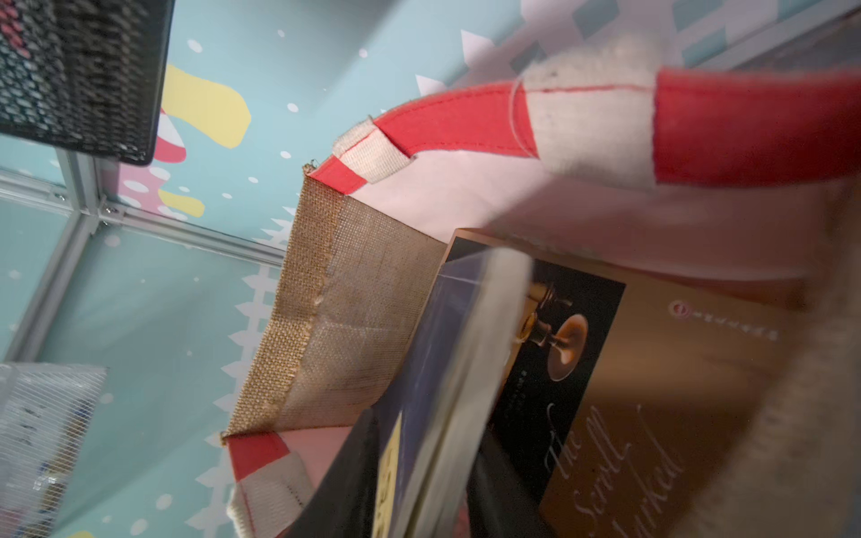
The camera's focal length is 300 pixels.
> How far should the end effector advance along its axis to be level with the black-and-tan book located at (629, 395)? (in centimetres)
about 4.3 cm
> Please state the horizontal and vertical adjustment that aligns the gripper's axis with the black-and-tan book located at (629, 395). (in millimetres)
right: 100 mm / down: 33 mm
